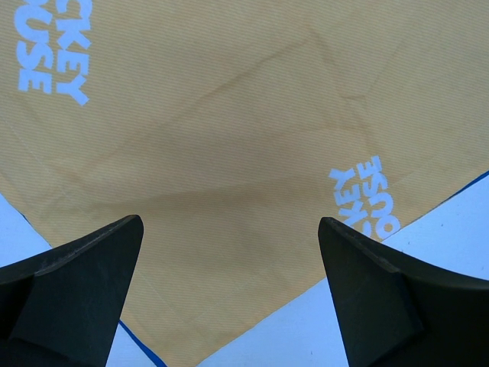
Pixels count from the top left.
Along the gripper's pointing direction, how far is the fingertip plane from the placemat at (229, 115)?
126 mm
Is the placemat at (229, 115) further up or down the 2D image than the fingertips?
Up
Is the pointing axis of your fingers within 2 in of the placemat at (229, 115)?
Yes
